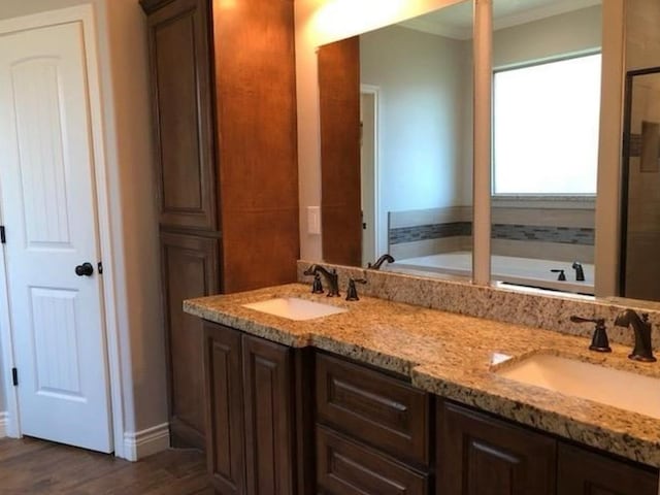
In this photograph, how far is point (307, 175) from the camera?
2619 millimetres

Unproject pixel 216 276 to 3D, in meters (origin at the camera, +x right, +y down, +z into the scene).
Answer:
(-0.50, 0.13, 2.41)

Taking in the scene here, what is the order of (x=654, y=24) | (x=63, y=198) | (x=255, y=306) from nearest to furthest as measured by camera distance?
(x=654, y=24) → (x=255, y=306) → (x=63, y=198)

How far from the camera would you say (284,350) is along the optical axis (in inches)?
70.6

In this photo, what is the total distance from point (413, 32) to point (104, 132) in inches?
60.1

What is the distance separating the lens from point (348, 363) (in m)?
1.63

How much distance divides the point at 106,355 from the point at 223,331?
1.03 metres

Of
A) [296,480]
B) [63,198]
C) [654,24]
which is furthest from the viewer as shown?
[63,198]

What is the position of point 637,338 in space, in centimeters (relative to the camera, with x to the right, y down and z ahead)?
(81, 24, 143)

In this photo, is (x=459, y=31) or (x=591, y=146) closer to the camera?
(x=591, y=146)

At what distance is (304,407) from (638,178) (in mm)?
1233

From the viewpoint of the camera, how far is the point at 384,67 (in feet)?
7.48

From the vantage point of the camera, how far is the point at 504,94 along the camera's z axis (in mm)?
1876

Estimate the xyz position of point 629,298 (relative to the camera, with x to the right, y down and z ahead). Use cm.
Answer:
(88, 15, 160)

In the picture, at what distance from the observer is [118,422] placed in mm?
2799

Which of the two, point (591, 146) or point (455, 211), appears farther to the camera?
point (455, 211)

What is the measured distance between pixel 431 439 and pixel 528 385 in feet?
0.98

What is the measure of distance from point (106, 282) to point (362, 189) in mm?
1364

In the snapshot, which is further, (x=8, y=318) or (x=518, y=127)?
(x=8, y=318)

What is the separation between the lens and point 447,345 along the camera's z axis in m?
1.56

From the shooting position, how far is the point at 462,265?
2023mm

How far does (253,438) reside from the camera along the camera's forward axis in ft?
6.52

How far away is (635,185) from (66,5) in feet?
8.44
